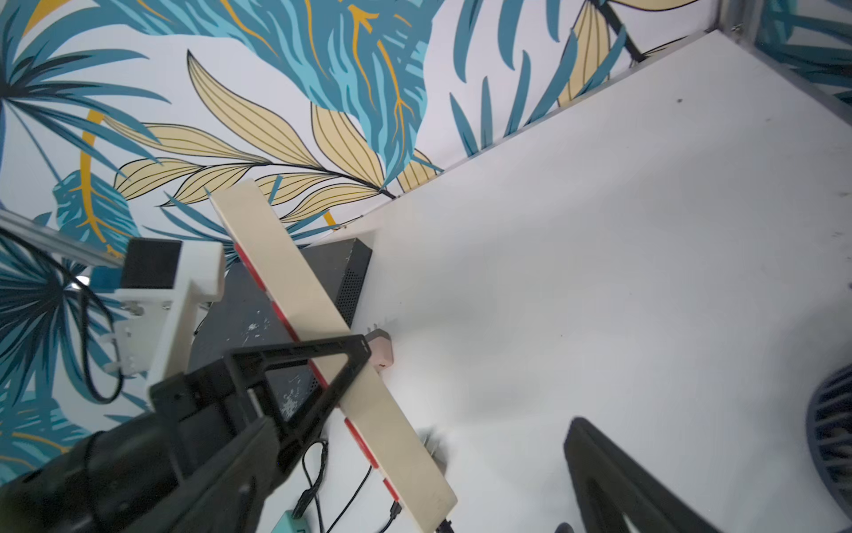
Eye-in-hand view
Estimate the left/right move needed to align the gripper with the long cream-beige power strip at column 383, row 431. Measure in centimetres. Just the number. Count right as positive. -2.4
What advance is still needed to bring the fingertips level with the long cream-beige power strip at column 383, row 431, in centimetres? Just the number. 6.4
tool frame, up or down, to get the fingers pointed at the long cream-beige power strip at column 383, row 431 down
